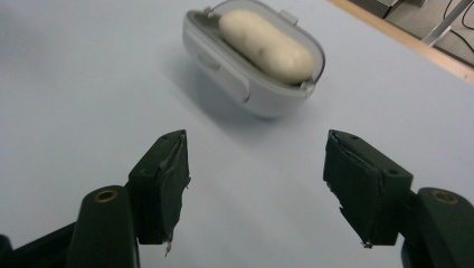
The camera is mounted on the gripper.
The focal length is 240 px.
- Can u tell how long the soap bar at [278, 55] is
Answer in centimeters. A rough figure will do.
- Around 9 centimeters.
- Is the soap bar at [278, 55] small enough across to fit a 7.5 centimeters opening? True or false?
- True.
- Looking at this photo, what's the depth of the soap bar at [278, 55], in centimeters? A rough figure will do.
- Around 18 centimeters.
